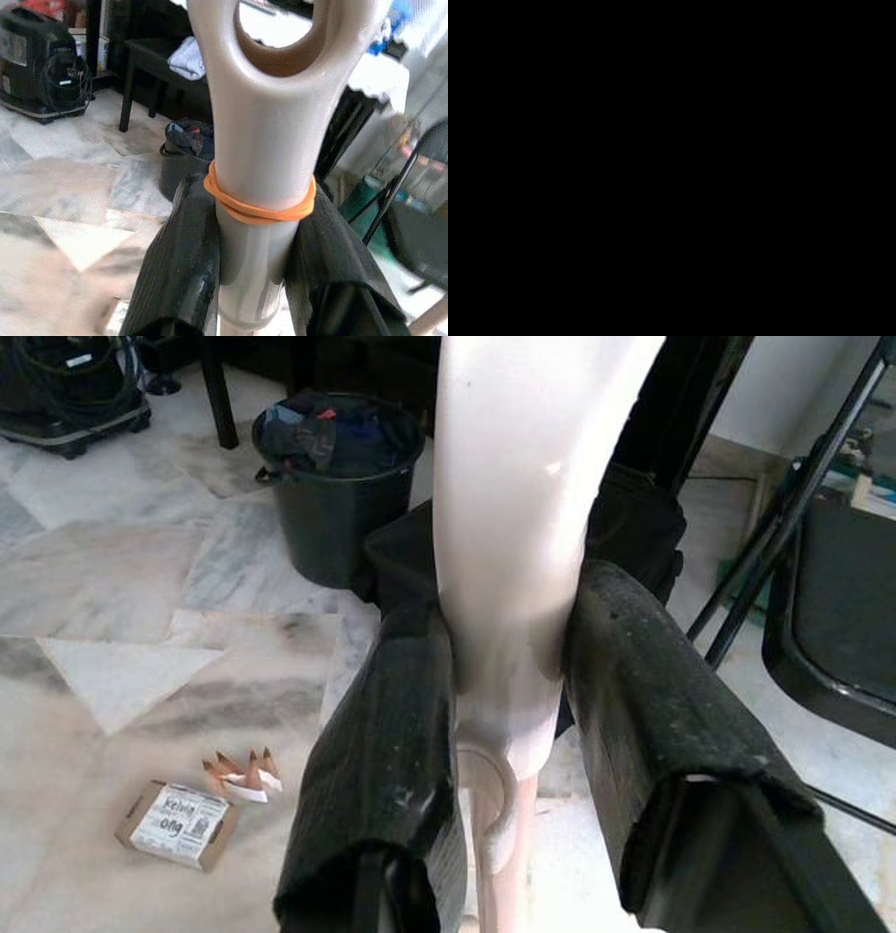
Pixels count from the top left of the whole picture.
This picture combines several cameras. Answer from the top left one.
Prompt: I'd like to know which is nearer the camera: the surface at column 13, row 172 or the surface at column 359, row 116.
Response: the surface at column 13, row 172

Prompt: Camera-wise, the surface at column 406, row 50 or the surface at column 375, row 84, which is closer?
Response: the surface at column 375, row 84

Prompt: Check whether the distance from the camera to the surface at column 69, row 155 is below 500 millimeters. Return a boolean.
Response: false

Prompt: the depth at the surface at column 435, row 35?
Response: 1128 millimeters

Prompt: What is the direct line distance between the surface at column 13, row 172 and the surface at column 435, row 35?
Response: 1661 millimeters

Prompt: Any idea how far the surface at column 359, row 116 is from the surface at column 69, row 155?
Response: 1180 millimeters

